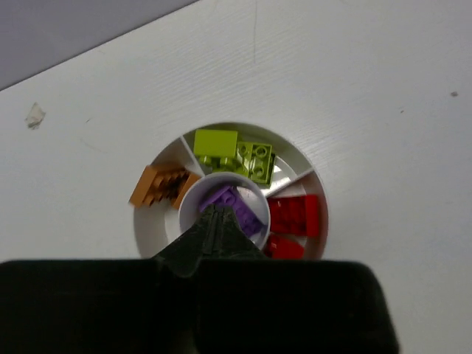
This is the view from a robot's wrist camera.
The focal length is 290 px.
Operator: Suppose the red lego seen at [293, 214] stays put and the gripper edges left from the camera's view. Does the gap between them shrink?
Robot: no
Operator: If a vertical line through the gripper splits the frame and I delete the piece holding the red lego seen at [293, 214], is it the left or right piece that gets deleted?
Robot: right
